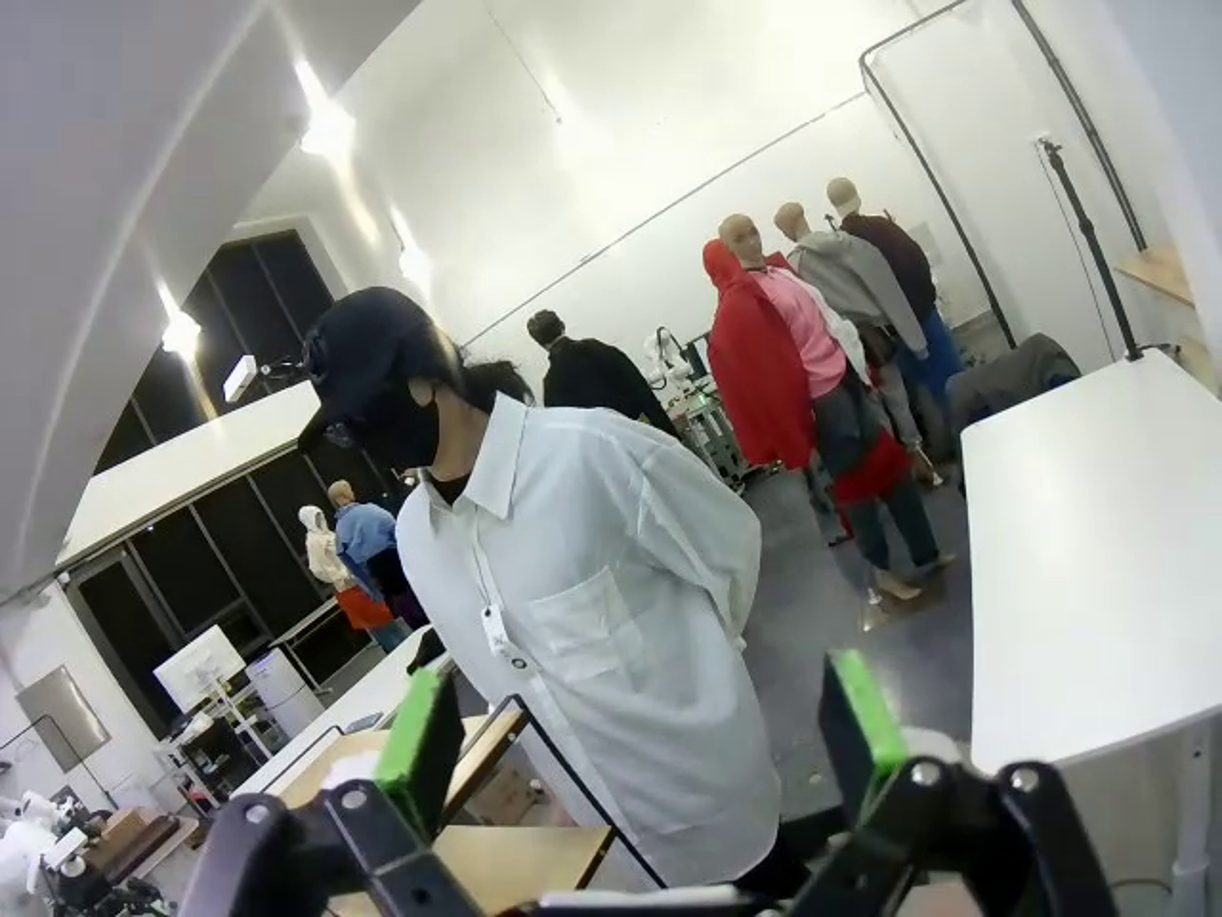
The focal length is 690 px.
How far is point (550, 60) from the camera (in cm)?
469.9
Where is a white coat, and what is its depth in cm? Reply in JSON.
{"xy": [583, 581], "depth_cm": 87.2}
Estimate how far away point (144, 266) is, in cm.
191.4
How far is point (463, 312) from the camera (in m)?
5.94
